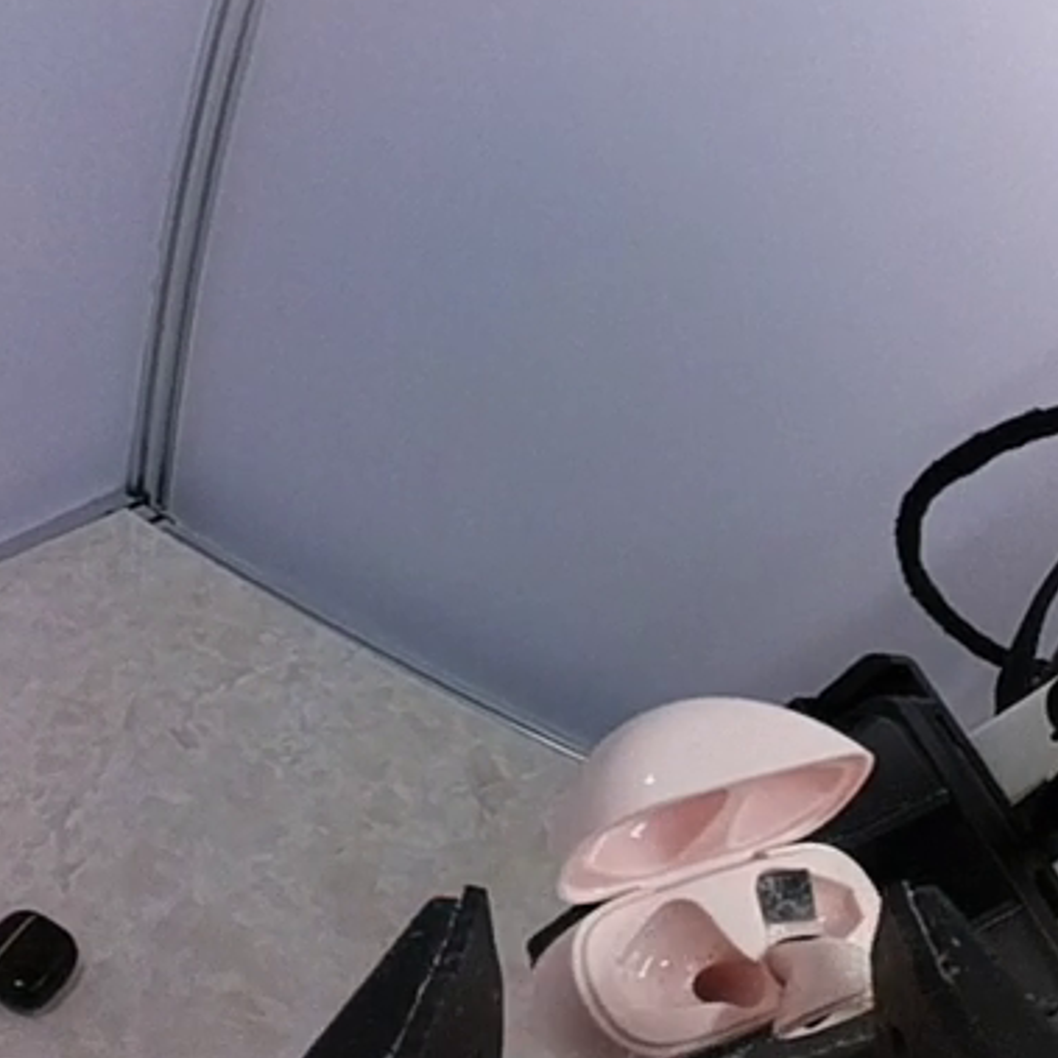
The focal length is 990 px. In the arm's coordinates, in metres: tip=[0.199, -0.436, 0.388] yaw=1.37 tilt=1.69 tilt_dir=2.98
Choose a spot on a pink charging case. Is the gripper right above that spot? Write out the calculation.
Pink charging case: at (676, 830)
Spot straight below the gripper: (644, 1010)
Error right in the picture ≈ 0.001 m
Error up in the picture ≈ 0.017 m
Picture right, in the arm's axes = (cos(yaw), sin(yaw)) = (cos(1.37), sin(1.37)) = (0.199, 0.980)
Picture up, in the arm's axes = (-sin(yaw), cos(yaw)) = (-0.980, 0.199)
Move = error right × picture right + error up × picture up = 0.001 × (0.199, 0.980) + 0.017 × (-0.980, 0.199) = (-0.016, 0.004) m
Target = tip + move = (0.199, -0.436) + (-0.016, 0.004) = (0.183, -0.432) m
Length of the move = √((-0.016)² + 0.004²) = 0.016 m
Lined up (within 0.02 m)? 0.016 < 0.02, so yes
